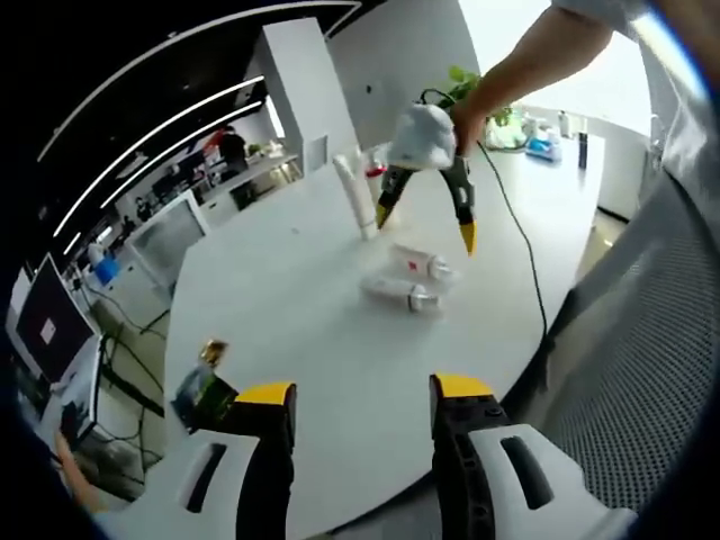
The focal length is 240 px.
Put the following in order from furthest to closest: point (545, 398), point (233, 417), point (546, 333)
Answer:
point (546, 333)
point (545, 398)
point (233, 417)

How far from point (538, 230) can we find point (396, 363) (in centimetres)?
35.2

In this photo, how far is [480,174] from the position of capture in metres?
0.597

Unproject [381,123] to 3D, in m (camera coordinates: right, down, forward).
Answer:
(0.249, -2.076, 2.932)

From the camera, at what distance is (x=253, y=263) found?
543 millimetres

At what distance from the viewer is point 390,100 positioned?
2557 mm

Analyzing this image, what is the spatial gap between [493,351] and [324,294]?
26.5 centimetres

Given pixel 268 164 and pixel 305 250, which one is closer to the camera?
pixel 305 250

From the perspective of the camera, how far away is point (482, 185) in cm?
54.2

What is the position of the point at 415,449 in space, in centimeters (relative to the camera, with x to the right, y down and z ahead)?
(4.8, 16.9, 17.4)

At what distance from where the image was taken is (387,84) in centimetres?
241.1

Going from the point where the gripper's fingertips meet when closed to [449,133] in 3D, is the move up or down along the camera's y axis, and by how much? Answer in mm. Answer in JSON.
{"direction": "up", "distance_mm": 187}

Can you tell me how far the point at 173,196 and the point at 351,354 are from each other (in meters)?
5.161

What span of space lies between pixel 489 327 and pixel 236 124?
6.086 m

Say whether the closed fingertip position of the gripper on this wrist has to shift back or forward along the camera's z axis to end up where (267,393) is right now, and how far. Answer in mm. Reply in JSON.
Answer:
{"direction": "back", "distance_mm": 34}

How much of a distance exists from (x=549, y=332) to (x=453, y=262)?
0.605 feet

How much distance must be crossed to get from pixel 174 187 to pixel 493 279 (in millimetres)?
5289

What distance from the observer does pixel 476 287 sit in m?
0.305

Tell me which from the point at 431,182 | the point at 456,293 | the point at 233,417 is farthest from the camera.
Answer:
the point at 431,182

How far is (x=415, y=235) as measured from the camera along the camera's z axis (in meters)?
0.439

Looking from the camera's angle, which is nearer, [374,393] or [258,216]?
[374,393]

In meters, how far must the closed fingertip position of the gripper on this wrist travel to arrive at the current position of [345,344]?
0.178

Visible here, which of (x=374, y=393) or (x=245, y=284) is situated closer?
(x=374, y=393)

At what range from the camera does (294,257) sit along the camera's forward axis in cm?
50.6

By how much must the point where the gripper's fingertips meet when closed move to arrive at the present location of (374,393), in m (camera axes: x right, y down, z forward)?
(0.013, 0.083, 0.110)

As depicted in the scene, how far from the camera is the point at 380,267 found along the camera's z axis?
0.397 meters

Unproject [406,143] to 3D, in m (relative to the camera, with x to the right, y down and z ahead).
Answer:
(0.044, -0.130, 0.220)
